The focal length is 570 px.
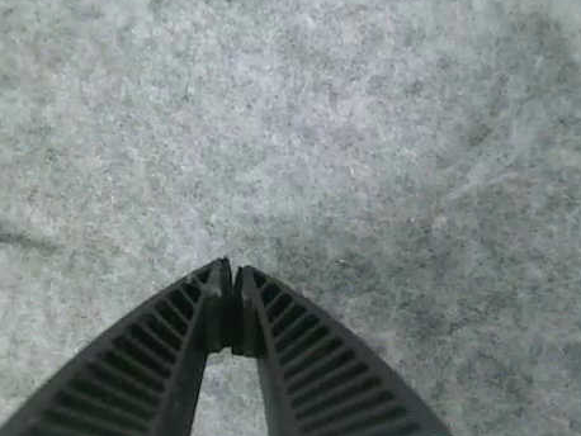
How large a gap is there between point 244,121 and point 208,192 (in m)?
0.02

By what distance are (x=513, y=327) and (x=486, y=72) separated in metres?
0.07

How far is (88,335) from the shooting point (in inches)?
6.00

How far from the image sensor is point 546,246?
0.16m

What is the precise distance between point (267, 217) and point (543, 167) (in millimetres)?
78

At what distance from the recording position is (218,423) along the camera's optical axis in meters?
0.15

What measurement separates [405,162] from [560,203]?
0.04m

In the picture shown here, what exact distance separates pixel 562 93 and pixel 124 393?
0.14m

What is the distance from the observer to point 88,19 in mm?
166

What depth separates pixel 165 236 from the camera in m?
0.16

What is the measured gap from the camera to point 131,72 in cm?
16.4

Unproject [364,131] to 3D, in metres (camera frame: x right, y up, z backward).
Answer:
(0.021, 0.025, -0.163)

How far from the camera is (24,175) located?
15.9 cm

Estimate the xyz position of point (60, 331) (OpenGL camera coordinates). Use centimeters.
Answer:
(-6.1, -3.0, -15.2)

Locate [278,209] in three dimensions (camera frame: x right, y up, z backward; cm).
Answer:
(-0.3, 0.2, -15.9)

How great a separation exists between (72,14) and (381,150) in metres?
0.10

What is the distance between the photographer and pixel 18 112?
0.16 m

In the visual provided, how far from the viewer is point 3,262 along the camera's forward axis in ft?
0.51
